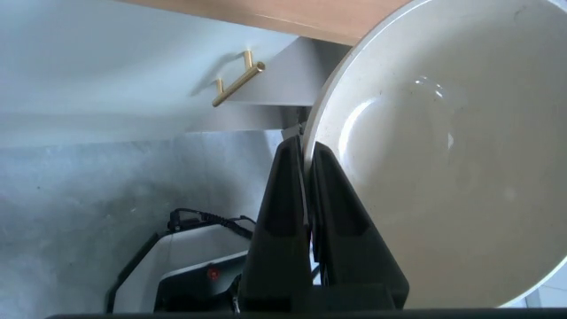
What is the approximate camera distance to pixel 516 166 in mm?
174

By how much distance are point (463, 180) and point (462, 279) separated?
2.40 inches

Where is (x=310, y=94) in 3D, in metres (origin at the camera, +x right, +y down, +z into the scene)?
(0.064, -0.163, 0.683)

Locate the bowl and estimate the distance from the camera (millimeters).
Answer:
(443, 151), 185 millimeters

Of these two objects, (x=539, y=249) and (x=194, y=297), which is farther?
(x=194, y=297)

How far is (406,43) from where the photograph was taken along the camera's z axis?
0.486ft

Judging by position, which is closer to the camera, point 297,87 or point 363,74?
point 363,74

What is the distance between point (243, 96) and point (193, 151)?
0.418 m

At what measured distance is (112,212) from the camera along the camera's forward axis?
797 mm

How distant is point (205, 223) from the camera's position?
730mm

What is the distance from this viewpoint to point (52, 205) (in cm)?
72.2

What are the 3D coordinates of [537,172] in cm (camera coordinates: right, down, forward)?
(14.9, 0.5, 16.8)

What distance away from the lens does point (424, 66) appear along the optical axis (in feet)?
0.534

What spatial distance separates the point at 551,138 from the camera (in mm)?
164

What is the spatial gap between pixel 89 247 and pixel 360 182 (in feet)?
2.773

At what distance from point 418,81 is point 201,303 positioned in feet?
2.387

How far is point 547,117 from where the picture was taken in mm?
160
